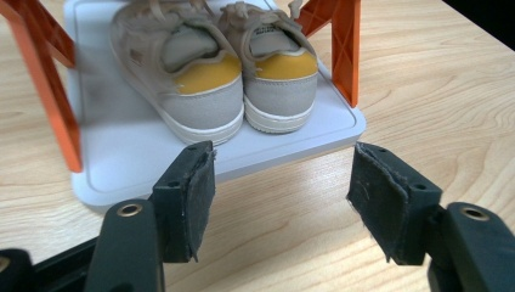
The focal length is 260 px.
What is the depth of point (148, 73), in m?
0.183
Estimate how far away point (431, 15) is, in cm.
43.3
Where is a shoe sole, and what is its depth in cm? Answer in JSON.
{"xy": [272, 124], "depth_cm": 20.7}
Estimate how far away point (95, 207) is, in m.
0.169
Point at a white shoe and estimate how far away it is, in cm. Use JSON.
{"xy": [176, 56], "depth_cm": 17.6}
